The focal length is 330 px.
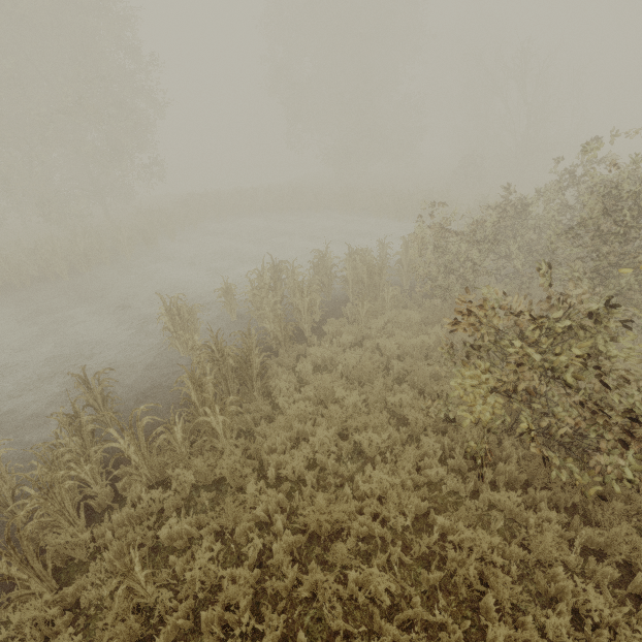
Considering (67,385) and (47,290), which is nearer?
(67,385)

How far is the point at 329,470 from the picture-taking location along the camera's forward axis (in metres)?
6.03

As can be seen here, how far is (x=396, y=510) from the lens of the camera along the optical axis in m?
5.22

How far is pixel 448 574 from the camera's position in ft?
15.0

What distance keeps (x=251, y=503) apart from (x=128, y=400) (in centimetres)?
480

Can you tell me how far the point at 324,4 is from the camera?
26.3m

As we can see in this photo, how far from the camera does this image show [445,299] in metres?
10.3

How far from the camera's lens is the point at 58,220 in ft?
61.3

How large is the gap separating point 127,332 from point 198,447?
662 cm

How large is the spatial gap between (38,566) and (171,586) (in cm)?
177

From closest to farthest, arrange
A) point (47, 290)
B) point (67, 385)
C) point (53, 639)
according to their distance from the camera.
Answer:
1. point (53, 639)
2. point (67, 385)
3. point (47, 290)

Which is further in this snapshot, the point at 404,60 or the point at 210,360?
the point at 404,60

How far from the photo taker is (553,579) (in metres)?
4.35

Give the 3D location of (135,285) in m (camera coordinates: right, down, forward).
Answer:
(-8.41, -1.61, 14.90)

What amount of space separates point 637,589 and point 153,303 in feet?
47.6

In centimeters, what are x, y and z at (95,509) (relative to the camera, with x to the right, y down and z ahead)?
(-385, 321, 556)

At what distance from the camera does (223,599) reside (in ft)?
13.9

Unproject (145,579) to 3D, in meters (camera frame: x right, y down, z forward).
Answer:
(-2.32, 3.41, 4.29)

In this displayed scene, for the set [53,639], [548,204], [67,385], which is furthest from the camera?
[548,204]

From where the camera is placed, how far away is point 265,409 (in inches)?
288

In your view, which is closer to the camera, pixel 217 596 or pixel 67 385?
pixel 217 596

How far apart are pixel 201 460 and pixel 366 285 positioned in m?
7.41
